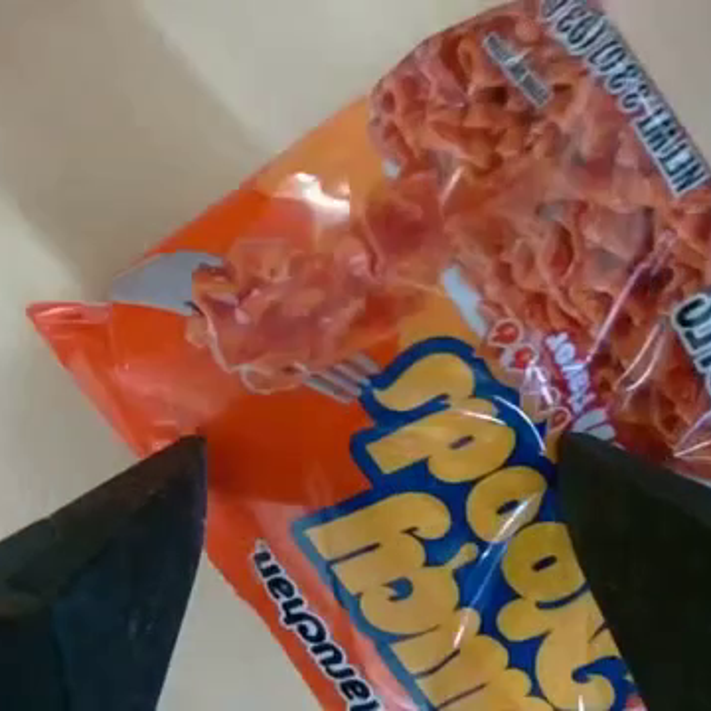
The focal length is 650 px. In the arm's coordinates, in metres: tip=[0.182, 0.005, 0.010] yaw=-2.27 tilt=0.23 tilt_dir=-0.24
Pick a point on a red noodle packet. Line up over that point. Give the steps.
Red noodle packet: pixel (552, 315)
Spot straight below the gripper: (394, 464)
Offset right in the image ≈ 0.025 m
Offset up in the image ≈ 0.026 m
Image right, in the arm's axes = (cos(yaw), sin(yaw)) = (cos(-2.27), sin(-2.27)) = (-0.644, -0.765)
Image up, in the arm's axes = (-sin(yaw), cos(yaw)) = (0.765, -0.644)
Move = offset right × image right + offset up × image up = 0.025 × (-0.644, -0.765) + 0.026 × (0.765, -0.644) = (0.004, -0.036) m
Target = tip + move = (0.182, 0.005) + (0.004, -0.036) = (0.186, -0.031) m
Length of the move = √(0.004² + (-0.036)²) = 0.036 m
Lined up before the move (within 0.02 m)? 0.036 ≥ 0.02, so no
